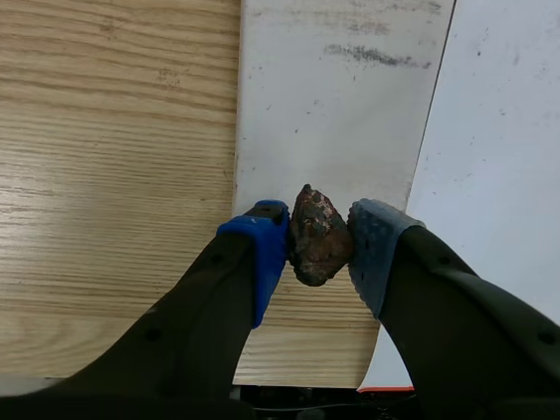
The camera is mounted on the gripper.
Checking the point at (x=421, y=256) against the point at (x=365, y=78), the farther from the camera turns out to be the point at (x=365, y=78).
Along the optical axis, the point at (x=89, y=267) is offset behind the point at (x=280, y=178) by 20 mm.
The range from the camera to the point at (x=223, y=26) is 124 mm.
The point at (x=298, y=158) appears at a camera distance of 131 mm.
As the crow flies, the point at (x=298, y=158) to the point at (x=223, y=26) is 48 mm.
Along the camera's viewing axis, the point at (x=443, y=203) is 151 mm out.
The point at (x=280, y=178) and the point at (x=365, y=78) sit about 42 mm from each other.
